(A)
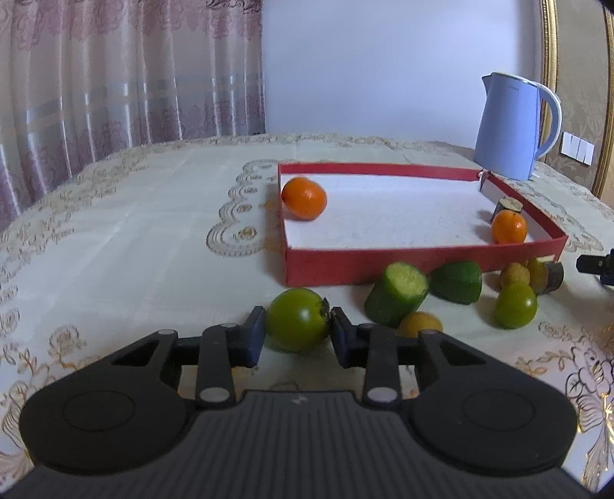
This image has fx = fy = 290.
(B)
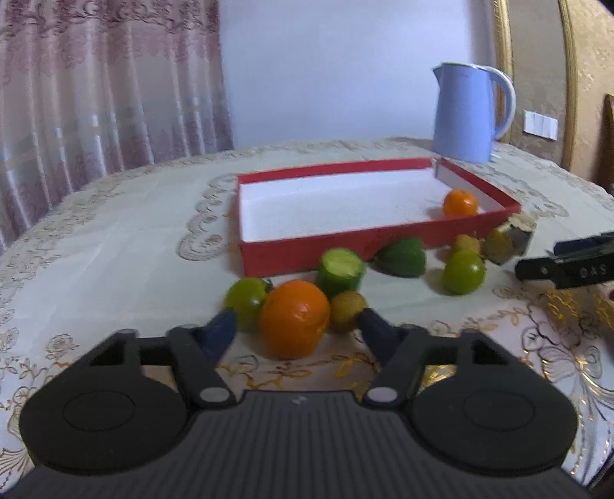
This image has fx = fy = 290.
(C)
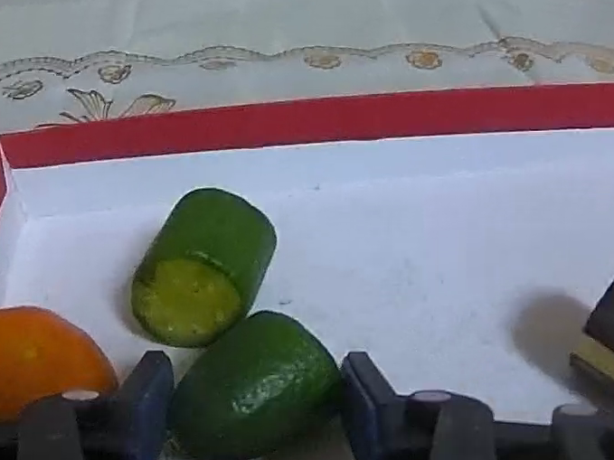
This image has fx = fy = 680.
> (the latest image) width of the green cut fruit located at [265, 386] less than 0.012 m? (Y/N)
N
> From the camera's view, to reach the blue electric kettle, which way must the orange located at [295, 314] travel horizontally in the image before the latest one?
right
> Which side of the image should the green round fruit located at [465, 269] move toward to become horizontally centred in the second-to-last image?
left
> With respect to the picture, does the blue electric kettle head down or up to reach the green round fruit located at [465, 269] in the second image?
down
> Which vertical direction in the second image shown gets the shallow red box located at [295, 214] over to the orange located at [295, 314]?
down
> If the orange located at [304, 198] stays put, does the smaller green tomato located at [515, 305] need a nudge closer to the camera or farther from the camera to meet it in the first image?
farther
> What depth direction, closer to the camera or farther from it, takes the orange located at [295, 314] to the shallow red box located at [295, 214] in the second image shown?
farther
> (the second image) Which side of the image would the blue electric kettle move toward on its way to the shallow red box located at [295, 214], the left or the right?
left
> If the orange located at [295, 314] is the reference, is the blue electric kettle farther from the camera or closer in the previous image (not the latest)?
farther
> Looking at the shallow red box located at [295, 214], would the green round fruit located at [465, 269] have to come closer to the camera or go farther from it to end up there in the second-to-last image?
farther
